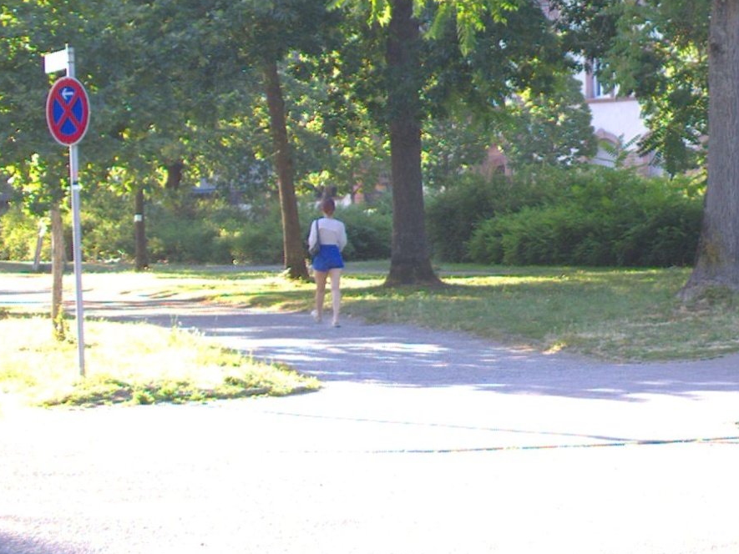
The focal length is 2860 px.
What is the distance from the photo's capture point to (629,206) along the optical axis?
195ft

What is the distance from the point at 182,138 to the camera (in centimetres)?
3140

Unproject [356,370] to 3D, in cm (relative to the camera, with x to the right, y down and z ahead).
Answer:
(-12, 85, 2647)

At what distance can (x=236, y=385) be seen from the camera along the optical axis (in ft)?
80.4

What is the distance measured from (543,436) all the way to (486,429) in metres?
0.96

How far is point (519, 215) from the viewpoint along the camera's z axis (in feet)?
212

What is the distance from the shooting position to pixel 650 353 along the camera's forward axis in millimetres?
26001

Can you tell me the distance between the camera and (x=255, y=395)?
79.4 feet

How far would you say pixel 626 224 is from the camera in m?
58.9

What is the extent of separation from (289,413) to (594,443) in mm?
4039

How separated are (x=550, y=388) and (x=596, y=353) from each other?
3797mm

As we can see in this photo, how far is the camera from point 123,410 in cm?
2332

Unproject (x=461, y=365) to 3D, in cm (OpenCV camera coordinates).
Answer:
(84, 81, 2641)

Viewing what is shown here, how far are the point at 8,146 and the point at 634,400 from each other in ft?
37.8

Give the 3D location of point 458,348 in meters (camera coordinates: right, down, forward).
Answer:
(0.90, 0.72, 29.00)

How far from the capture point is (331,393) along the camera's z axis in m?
24.2
